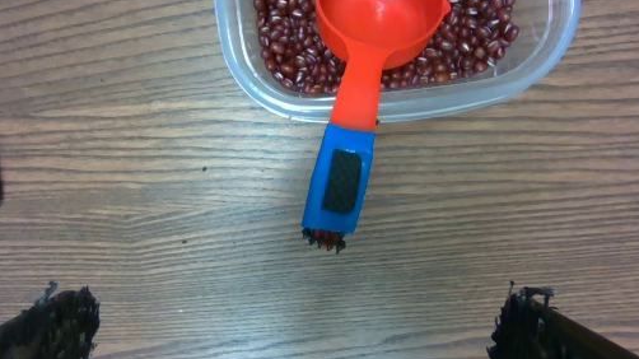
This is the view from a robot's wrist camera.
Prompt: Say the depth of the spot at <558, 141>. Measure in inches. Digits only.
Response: 10.2

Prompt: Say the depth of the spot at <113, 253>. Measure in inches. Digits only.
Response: 10.9

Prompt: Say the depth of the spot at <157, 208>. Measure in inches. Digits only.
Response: 10.7

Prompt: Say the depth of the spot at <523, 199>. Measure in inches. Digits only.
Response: 10.5

